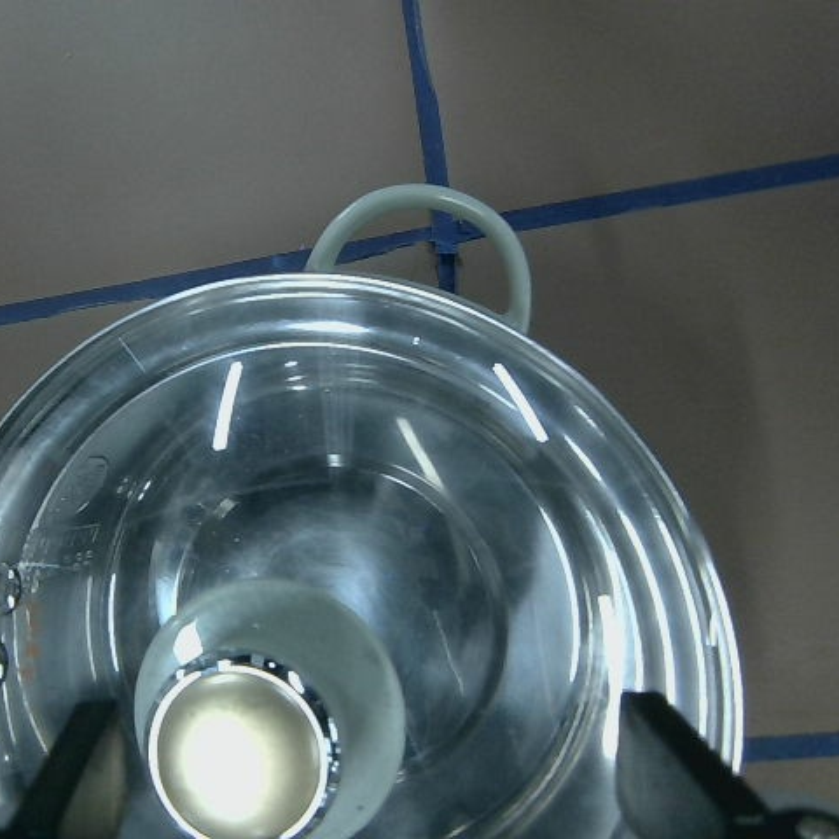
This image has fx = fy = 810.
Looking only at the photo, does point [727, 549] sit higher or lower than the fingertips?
Higher

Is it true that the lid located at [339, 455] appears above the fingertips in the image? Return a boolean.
True

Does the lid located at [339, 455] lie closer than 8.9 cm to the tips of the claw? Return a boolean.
False

